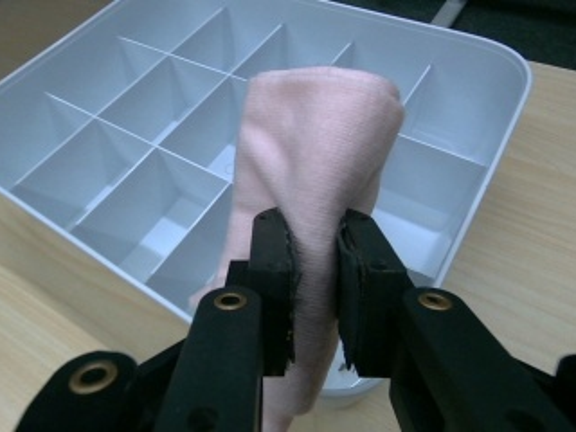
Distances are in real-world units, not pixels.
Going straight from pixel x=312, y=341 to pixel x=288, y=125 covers 50 mm.
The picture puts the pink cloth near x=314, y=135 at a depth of 85 mm.
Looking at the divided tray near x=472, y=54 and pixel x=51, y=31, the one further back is pixel x=51, y=31.
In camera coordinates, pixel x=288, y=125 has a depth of 92 mm.
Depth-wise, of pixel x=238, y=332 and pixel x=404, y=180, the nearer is pixel x=238, y=332.
